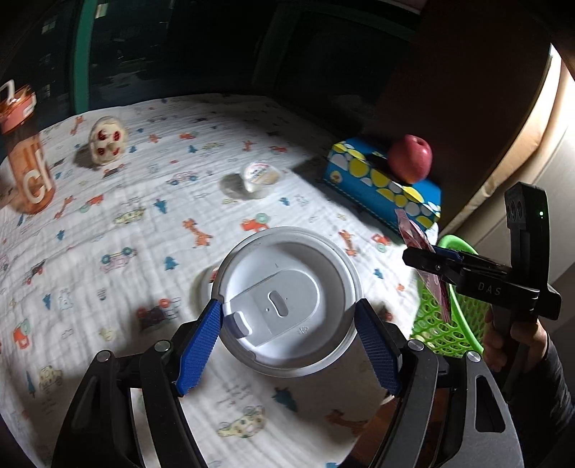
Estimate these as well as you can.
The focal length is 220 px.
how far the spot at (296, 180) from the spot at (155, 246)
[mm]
About 271 mm apart.

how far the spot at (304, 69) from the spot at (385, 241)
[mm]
About 645 mm apart.

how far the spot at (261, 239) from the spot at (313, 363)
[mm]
About 76 mm apart.

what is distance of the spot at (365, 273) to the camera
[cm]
Roughly 30.1 cm.

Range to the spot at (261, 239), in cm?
12.7 cm from the camera.

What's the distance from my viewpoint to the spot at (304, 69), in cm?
I'd say 58.2 cm.

